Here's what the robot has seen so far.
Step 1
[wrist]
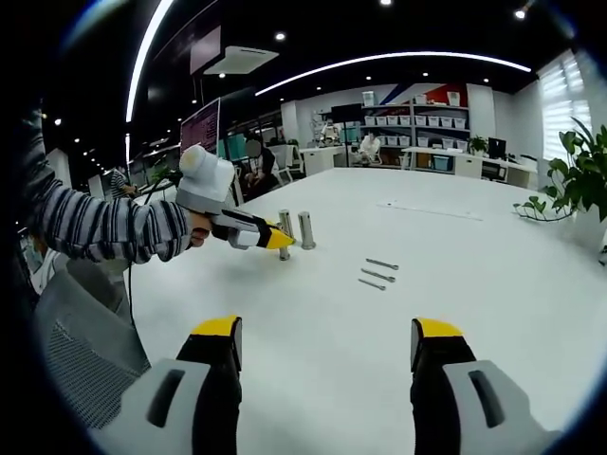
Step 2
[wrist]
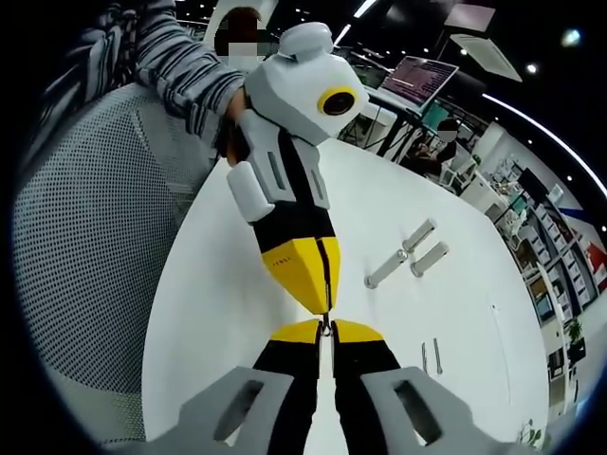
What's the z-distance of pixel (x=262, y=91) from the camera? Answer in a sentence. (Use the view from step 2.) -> The distance between the lens and pixel (x=262, y=91) is 0.10 m.
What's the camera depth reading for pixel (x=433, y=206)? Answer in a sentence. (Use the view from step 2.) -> Pixel (x=433, y=206) sits 0.47 m from the camera.
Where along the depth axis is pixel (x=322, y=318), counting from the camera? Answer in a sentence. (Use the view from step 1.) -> The camera sees pixel (x=322, y=318) at a depth of 0.21 m.
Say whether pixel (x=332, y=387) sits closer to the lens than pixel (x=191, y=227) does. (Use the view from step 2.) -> yes
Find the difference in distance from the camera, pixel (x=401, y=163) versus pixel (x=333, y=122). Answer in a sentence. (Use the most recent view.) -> The extra depth of pixel (x=401, y=163) over pixel (x=333, y=122) is 1.92 m.
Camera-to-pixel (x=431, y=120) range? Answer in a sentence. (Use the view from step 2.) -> The range from the camera to pixel (x=431, y=120) is 1.32 m.
